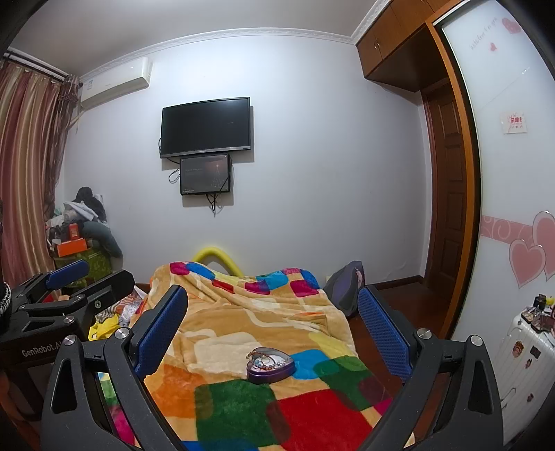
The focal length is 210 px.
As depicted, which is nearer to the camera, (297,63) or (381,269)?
(297,63)

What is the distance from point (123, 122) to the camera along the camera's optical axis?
143.7 centimetres

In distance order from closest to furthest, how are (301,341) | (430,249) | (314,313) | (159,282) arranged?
(301,341), (314,313), (159,282), (430,249)

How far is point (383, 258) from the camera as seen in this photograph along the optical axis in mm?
1809

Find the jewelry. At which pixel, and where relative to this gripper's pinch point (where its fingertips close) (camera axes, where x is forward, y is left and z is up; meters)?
(265, 361), offset (0.285, 0.011, -0.258)

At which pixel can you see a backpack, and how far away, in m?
[345, 288], 1.502 m

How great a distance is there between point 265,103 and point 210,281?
1.407 meters

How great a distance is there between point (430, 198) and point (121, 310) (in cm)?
260.3

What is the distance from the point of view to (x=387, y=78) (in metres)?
1.406

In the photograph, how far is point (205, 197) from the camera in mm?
1614

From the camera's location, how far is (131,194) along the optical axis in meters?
1.560

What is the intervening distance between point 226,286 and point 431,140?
7.103 feet

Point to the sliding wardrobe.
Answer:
(509,173)

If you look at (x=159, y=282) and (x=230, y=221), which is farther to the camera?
(x=230, y=221)

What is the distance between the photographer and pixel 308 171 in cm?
162.7

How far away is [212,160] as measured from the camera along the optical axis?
149.7 cm

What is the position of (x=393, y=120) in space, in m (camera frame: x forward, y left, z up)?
(1.587, -1.167, 1.029)

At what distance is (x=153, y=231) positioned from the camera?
1.628 m

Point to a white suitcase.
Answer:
(524, 346)

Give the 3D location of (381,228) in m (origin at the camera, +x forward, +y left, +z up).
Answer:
(1.754, -1.002, 0.006)

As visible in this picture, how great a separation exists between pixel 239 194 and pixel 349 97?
129.9 centimetres
